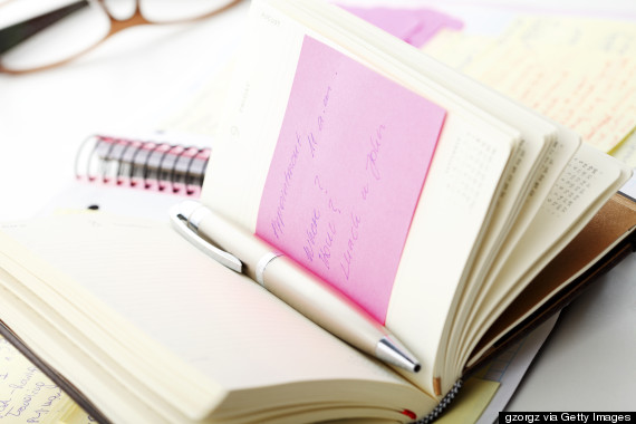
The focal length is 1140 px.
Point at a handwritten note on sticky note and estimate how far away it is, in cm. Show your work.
Location: (348, 173)
Edges: (346, 294), (350, 59)
Apparent size = sqrt((350 - 346)^2 + (294 - 59)^2) = 235 px
Real size: about 10.1 cm
Distance from the camera = focal length * real size / apparent size = 1140 * 10.1 / 235 = 49.0 cm
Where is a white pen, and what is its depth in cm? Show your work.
Location: (288, 281)
Edges: (172, 208), (417, 368)
Apparent size = sqrt((417 - 172)^2 + (368 - 208)^2) = 293 px
Real size: about 12.9 cm
Distance from the camera = focal length * real size / apparent size = 1140 * 12.9 / 293 = 50.2 cm
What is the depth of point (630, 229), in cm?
50.5
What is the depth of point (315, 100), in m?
0.505
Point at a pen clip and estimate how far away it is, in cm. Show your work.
Location: (195, 239)
Edges: (172, 206), (241, 271)
Apparent size = sqrt((241 - 172)^2 + (271 - 206)^2) = 95 px
Real size: about 4.6 cm
Distance from the camera = focal length * real size / apparent size = 1140 * 4.6 / 95 = 55.2 cm
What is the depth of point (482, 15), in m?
0.766
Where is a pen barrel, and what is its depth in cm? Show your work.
Location: (323, 304)
Edges: (267, 266), (377, 341)
Apparent size = sqrt((377 - 267)^2 + (341 - 266)^2) = 133 px
Real size: about 5.8 cm
Distance from the camera = focal length * real size / apparent size = 1140 * 5.8 / 133 = 49.7 cm
